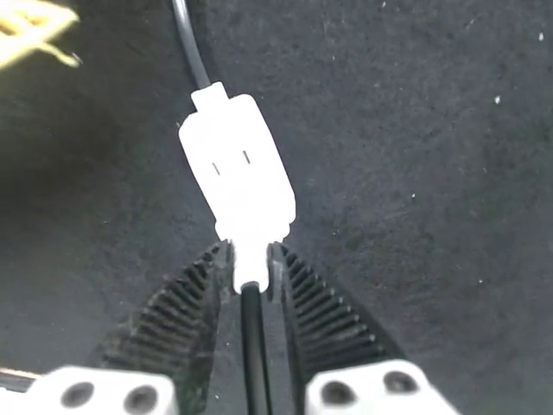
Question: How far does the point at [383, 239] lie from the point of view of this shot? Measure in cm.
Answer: 16.9 centimeters

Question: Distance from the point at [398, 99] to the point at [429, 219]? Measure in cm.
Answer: 5.3 centimeters

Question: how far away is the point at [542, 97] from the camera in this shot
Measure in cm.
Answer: 14.1 centimeters

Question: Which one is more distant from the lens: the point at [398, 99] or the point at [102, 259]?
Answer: the point at [102, 259]

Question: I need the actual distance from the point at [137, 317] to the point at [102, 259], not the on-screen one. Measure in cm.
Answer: 9.4 centimeters

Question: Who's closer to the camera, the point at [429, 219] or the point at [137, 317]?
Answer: the point at [137, 317]

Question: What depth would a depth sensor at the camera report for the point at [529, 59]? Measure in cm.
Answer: 13.5 centimeters

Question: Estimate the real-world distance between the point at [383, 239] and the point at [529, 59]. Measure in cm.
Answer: 8.4 centimeters

